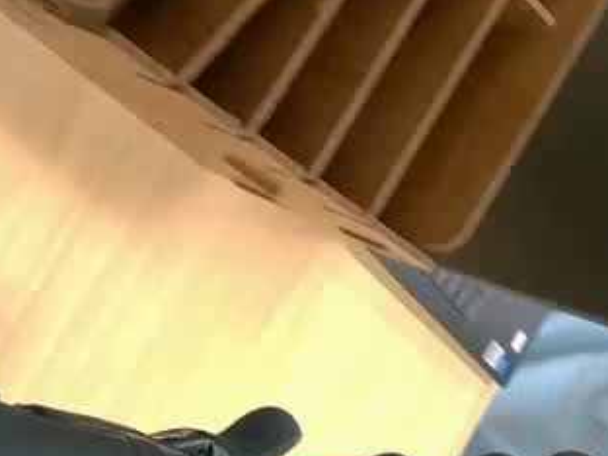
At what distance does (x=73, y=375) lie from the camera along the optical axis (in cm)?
34.9

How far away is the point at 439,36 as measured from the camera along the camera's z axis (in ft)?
0.913

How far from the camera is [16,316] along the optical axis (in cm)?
32.4

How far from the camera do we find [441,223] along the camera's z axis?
0.280 metres

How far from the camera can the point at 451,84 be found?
0.278 meters

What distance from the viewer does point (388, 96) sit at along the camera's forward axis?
0.280 m

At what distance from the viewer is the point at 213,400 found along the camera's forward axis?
0.413 meters

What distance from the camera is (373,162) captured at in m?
0.274

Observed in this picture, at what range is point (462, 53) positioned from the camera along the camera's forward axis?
0.912 feet
